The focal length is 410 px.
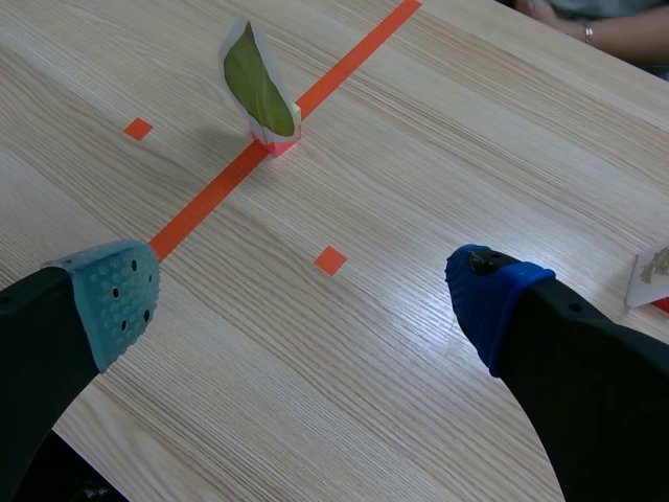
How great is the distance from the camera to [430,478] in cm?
27.1

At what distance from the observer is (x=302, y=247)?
1.095ft

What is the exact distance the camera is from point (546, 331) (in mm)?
84

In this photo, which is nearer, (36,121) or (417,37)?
(36,121)

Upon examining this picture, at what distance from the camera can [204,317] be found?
0.304m

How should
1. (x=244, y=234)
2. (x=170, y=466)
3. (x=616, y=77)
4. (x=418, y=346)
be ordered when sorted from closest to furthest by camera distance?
(x=170, y=466) → (x=418, y=346) → (x=244, y=234) → (x=616, y=77)

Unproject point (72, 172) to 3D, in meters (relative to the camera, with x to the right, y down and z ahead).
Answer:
(-0.230, -0.066, 0.346)

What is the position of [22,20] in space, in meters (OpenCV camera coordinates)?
(-0.326, -0.234, 0.414)

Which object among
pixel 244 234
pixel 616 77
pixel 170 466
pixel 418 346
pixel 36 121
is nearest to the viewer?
pixel 170 466

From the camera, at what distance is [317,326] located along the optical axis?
30.8 centimetres

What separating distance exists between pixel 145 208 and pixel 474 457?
314 mm

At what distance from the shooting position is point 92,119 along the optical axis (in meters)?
0.370

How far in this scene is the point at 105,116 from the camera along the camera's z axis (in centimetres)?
37.2

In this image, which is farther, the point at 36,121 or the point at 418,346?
the point at 36,121

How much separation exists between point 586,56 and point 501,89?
0.125 metres

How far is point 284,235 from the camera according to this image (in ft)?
1.104

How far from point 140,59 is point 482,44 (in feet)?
1.189

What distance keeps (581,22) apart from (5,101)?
630mm

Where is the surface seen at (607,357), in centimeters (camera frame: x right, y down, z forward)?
(4.6, 1.9, 6.9)

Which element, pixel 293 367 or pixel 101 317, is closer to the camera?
pixel 101 317

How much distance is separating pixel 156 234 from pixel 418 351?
226 millimetres

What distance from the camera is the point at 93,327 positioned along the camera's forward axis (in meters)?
0.095

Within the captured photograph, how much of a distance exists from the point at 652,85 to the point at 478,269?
49.4 centimetres
